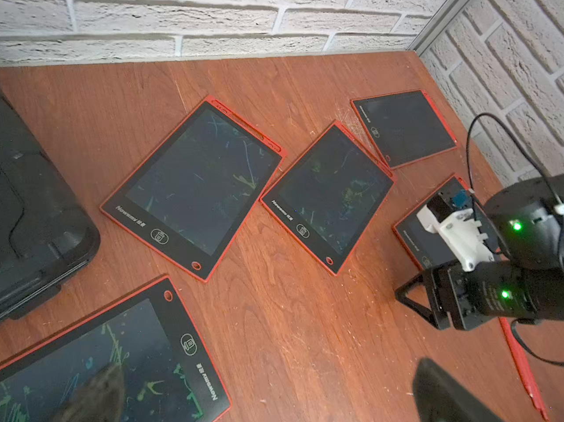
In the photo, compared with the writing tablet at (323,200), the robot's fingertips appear lower.
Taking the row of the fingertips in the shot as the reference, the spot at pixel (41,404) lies below it.
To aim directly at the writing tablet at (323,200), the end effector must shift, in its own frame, down.
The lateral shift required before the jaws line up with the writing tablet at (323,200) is 0.076 meters right.
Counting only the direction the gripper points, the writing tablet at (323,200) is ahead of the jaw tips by 0.331 meters.
